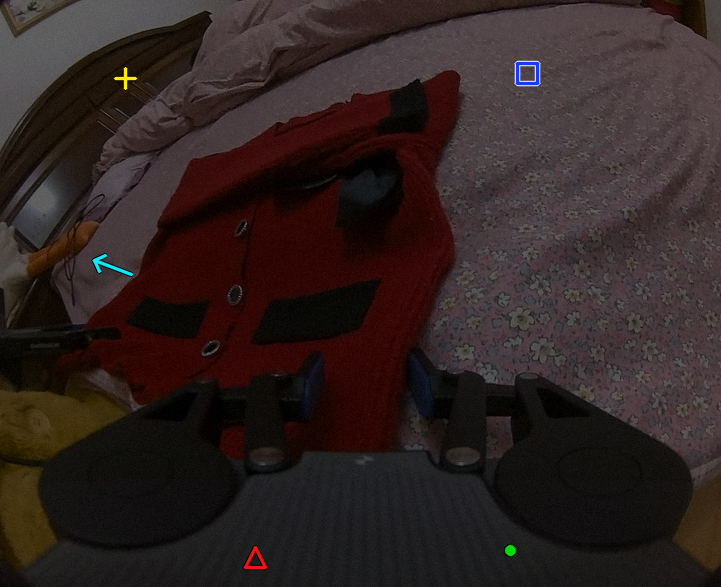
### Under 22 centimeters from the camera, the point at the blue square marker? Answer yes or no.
no

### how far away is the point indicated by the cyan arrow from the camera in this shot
Around 61.1 centimeters.

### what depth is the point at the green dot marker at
Estimated at 3.2 centimeters.

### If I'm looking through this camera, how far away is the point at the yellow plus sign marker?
Looks like 123.6 centimeters.

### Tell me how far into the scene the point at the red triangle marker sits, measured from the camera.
Estimated at 3.2 centimeters.

